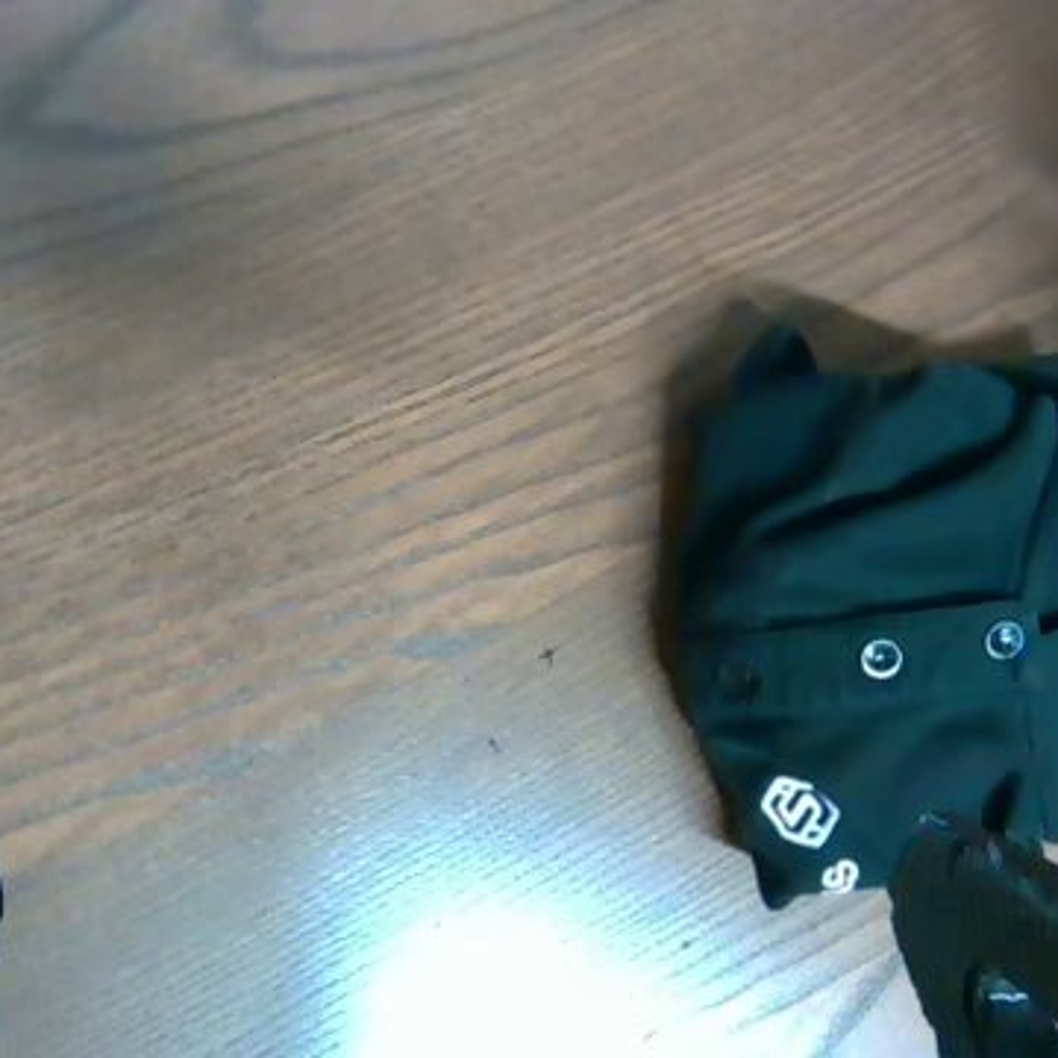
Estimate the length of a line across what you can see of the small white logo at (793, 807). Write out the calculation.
Physical span ≈ 2.4 cm
Endpoints: (770, 788), (827, 835)
Apparent span = √((827 - 770)² + (835 - 788)²) = 74 px
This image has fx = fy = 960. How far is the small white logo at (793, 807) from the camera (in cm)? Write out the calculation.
Depth = focal length × physical span / apparent span = 960 × 2.4 / 74 = 31.1 cm
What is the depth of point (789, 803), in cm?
32.3
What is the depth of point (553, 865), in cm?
34.6
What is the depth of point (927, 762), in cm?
32.1
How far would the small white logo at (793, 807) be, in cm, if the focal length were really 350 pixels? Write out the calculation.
Depth = focal length × physical span / apparent span = 350 × 2.4 / 74 = 11.4 cm
